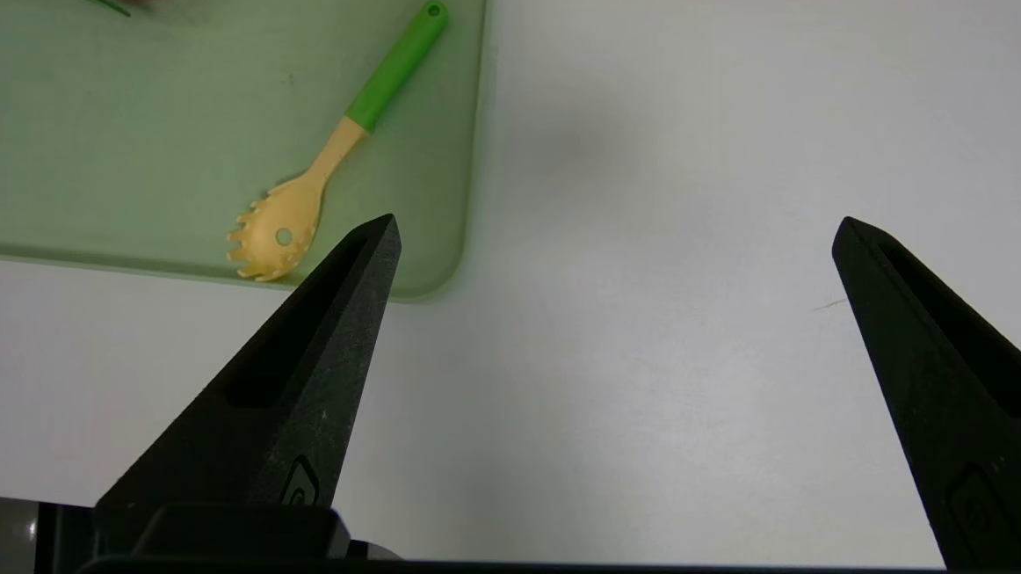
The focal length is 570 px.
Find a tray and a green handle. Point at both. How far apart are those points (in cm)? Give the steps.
Tray: pixel (171, 106), depth ≈ 31.5 cm
Green handle: pixel (398, 65), depth ≈ 29.9 cm
Difference in the image plane ≈ 13.3 cm
Depth difference = 31.5 - 29.9 = 1.6 cm
Total distance = sqrt(difference in the image plane^2 + depth difference^2) = sqrt(13.3^2 + 1.6^2) = 13.4 cm
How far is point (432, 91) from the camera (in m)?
0.310
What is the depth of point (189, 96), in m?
0.315
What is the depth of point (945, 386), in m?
0.080
